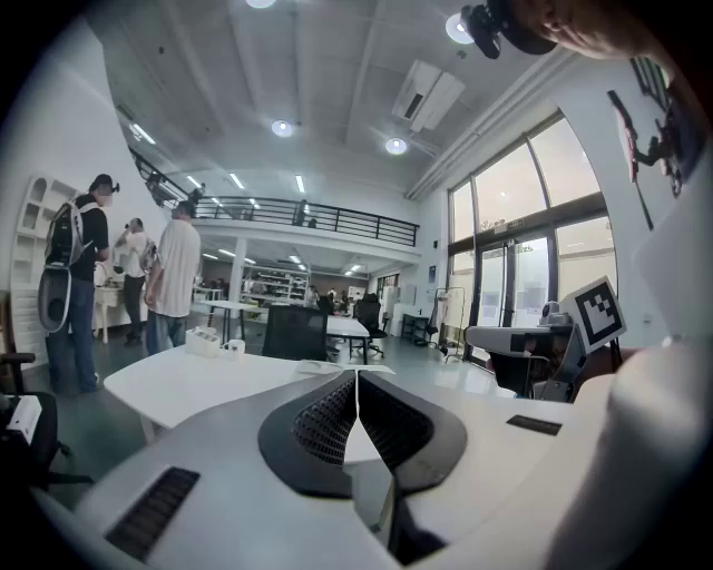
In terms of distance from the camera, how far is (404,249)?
4882 mm

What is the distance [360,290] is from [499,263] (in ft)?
14.325

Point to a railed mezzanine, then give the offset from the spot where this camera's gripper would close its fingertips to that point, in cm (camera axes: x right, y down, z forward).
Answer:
(290, 212), offset (-200.1, -236.4, 464.3)

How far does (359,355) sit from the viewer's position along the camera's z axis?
9.887ft

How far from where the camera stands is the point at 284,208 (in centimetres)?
471.4

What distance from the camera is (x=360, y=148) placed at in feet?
14.840

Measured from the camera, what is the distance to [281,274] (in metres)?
5.344

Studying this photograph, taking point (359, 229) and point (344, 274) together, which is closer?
point (359, 229)

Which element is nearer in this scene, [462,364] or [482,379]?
[482,379]

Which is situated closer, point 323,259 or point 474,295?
point 474,295

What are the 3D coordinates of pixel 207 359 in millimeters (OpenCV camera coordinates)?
(-707, 347, 619)

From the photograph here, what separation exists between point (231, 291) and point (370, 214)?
182.46 inches

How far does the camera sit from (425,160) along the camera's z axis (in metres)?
4.308

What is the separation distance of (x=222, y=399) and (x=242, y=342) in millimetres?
362

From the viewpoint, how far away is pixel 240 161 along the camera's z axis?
4.190 meters

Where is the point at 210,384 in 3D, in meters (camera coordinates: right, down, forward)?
(-0.529, 0.358, 0.449)

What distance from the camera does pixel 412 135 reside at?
3286 mm

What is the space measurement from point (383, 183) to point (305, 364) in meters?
5.878
